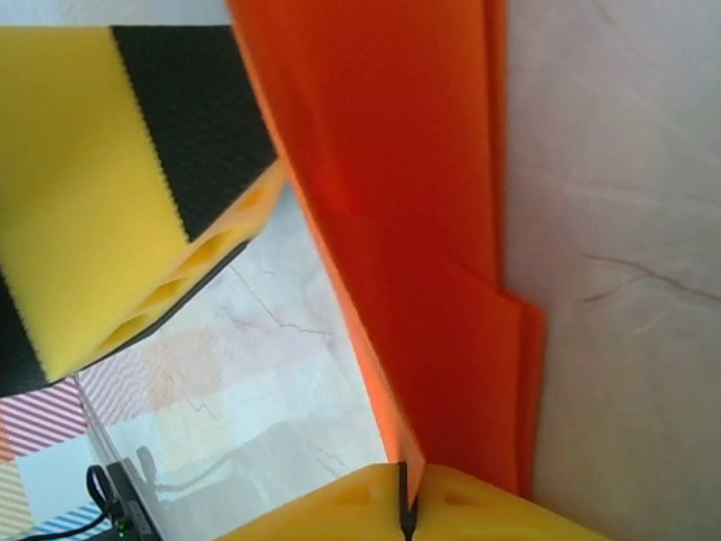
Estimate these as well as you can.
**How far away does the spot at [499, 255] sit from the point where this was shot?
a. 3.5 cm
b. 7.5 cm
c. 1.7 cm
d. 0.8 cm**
b

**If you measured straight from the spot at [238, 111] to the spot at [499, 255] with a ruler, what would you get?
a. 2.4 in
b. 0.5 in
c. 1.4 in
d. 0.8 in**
c

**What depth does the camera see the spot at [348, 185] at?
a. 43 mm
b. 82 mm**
b

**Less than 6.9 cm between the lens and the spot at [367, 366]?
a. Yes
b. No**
b

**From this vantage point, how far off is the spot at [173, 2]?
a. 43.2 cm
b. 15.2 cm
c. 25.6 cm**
b

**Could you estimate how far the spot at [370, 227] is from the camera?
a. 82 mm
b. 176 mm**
a

